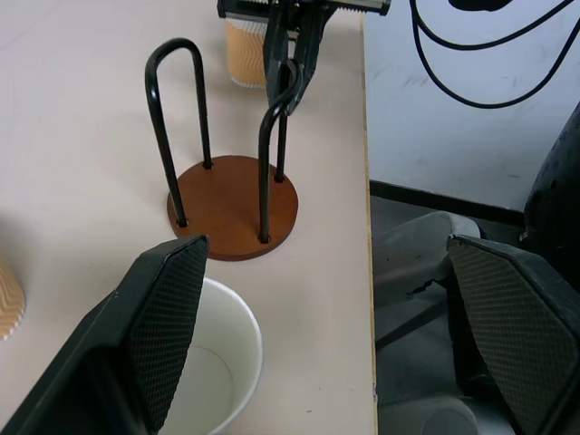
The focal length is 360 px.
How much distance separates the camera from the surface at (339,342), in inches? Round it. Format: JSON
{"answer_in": 10}
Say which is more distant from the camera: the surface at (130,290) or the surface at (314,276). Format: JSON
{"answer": "surface at (314,276)"}
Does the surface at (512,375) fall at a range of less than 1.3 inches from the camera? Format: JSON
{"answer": false}
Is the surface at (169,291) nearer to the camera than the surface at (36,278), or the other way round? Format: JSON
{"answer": "surface at (169,291)"}
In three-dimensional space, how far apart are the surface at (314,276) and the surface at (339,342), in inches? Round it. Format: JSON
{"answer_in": 2}
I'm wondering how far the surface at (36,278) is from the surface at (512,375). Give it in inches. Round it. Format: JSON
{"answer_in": 11}
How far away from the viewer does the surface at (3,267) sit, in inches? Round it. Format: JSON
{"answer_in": 8}
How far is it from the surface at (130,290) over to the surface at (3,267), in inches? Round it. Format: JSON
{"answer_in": 7}
